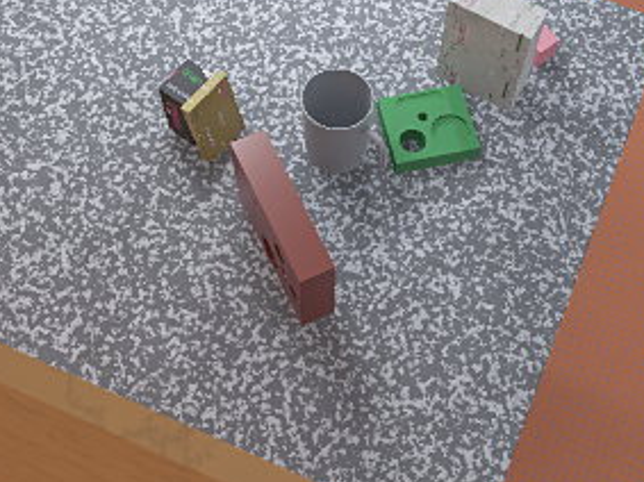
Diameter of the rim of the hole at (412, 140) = 3.5 centimeters
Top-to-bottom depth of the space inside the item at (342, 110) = 11.5 centimeters
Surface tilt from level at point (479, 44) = 90 degrees
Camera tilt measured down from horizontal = 66 degrees
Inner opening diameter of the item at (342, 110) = 8.6 centimeters
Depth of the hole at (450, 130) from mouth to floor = 0.6 centimeters
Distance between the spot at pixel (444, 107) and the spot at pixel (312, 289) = 34.2 centimeters
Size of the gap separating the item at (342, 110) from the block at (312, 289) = 5.9 centimeters
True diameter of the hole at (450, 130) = 5.0 centimeters
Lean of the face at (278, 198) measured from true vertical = 90 degrees
